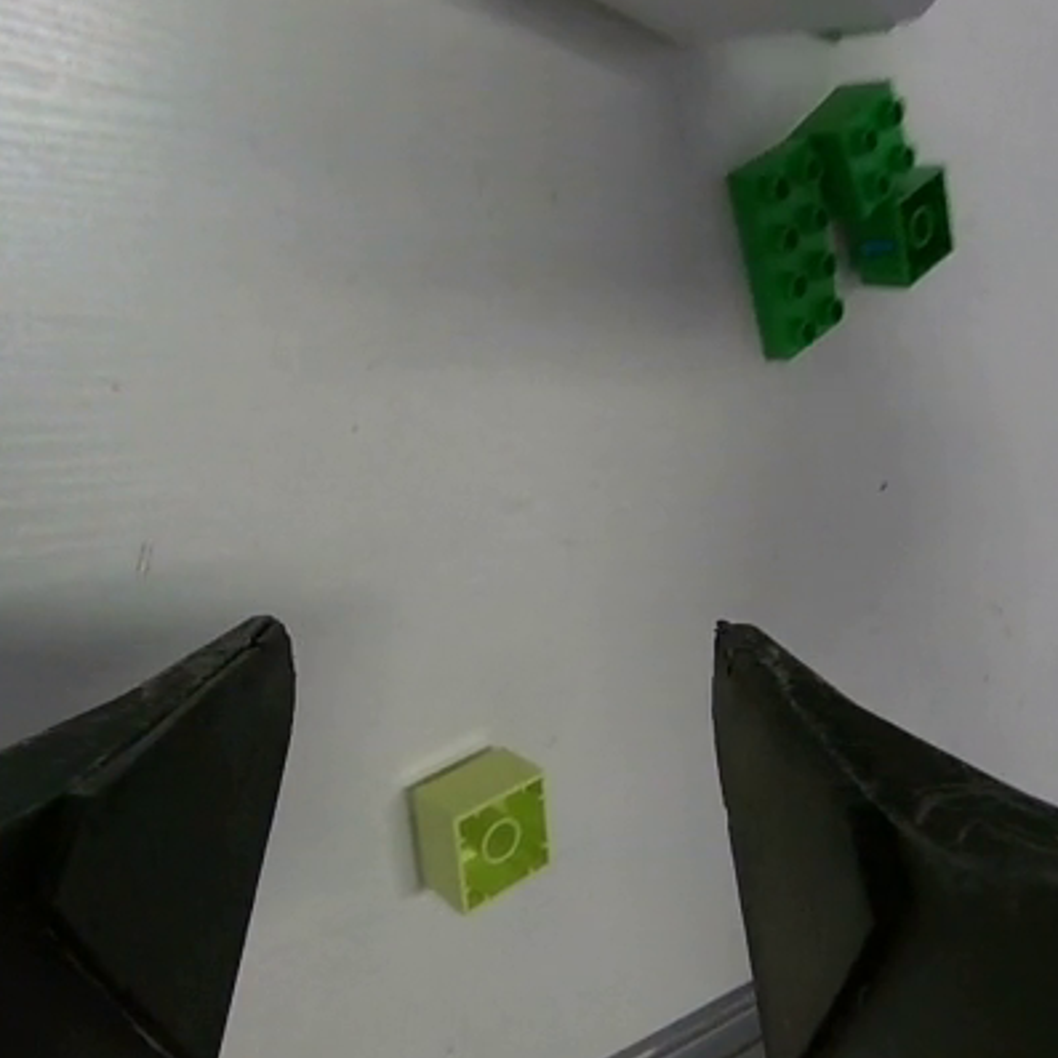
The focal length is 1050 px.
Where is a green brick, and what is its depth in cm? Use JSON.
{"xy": [483, 843], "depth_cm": 28.4}
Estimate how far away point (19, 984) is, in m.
0.073
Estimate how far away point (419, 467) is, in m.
0.268
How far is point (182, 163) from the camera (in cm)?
21.3
